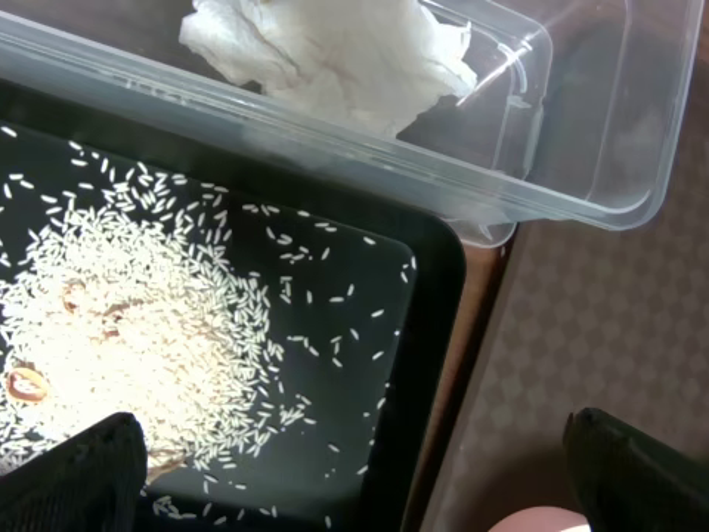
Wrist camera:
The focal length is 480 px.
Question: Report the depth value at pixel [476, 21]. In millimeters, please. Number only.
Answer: 275

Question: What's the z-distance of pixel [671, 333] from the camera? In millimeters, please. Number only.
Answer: 309

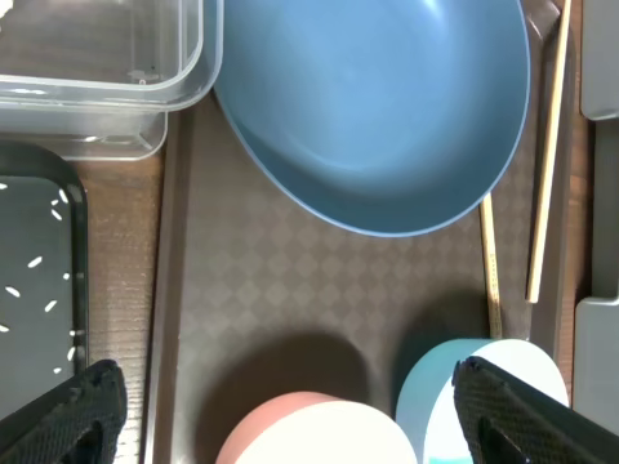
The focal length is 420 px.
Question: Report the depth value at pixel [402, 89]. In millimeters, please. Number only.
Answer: 284

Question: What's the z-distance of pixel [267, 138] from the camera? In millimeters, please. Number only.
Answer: 238

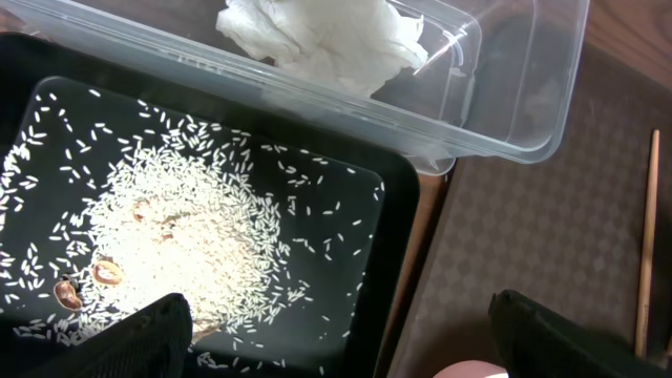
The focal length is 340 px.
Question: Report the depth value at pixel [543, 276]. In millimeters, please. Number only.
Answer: 301

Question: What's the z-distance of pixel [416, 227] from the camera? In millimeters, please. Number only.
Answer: 275

